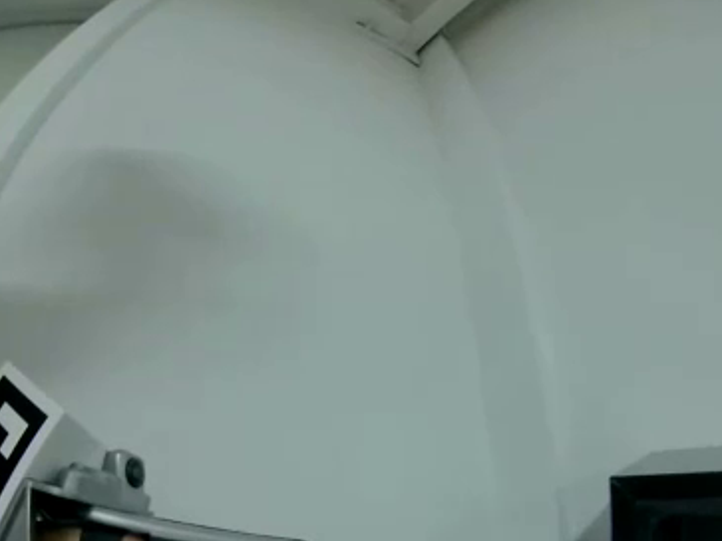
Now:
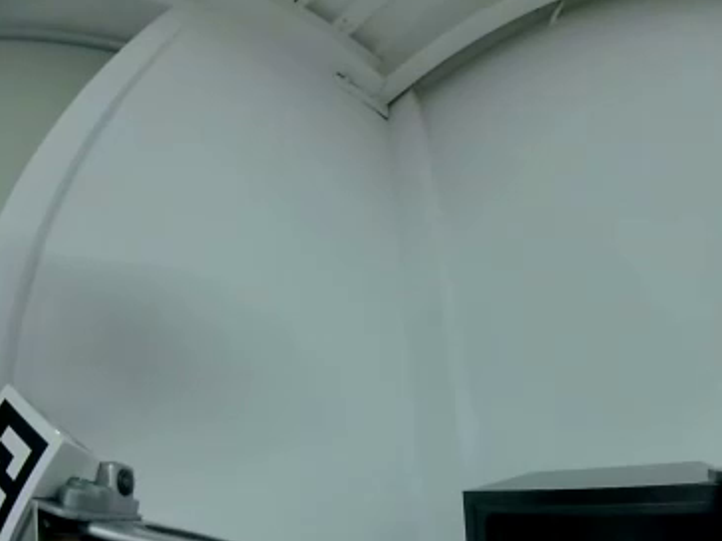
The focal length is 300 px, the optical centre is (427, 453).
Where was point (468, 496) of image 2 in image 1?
[616, 483]
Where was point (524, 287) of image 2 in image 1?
[618, 211]
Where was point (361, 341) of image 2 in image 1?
[411, 283]
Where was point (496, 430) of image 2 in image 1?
[596, 395]
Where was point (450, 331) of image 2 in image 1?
[525, 270]
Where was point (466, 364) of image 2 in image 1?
[549, 312]
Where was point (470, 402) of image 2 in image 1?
[558, 360]
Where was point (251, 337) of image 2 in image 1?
[262, 267]
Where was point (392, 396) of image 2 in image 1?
[454, 356]
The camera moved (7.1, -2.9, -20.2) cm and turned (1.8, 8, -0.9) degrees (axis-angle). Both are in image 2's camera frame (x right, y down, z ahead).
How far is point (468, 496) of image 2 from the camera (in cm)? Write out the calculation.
Same point in image 1: (616, 483)
Lens distortion: too large to triangulate
Estimated depth ≈ 45.2 cm
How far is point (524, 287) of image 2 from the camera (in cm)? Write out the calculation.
Same point in image 1: (618, 211)
Lens distortion: too large to triangulate
Estimated depth ≈ 71.4 cm
